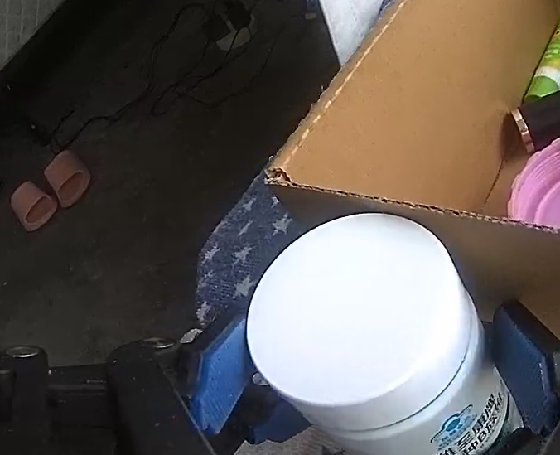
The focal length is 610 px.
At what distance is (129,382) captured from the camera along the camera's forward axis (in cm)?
8.7

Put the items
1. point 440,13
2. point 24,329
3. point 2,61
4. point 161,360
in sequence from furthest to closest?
point 2,61, point 24,329, point 440,13, point 161,360

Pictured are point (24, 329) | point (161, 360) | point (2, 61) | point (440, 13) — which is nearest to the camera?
point (161, 360)

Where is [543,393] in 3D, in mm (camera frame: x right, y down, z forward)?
(40, 27, 89)

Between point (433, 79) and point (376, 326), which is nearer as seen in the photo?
point (376, 326)

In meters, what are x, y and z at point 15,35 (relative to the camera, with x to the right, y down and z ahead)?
(-0.762, -0.513, 1.574)

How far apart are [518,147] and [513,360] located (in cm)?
17.8

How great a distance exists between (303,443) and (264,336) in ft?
0.402

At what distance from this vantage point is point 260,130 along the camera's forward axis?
119.3cm

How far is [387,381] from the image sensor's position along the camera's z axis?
0.101m

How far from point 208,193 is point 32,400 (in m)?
1.092

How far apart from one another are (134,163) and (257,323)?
1287mm

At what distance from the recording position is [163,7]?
1.844 metres

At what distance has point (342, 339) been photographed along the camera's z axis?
0.363ft

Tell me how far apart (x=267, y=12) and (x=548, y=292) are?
4.848 ft

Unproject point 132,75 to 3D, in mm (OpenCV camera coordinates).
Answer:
(-414, -404, 1635)

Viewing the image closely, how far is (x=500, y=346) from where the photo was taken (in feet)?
0.372

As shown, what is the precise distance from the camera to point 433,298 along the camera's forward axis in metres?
0.107

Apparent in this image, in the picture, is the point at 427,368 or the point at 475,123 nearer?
the point at 427,368

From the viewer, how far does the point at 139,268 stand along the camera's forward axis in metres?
1.133

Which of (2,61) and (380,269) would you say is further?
(2,61)

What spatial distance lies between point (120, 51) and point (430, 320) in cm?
182.6

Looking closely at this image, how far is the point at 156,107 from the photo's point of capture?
4.810 feet
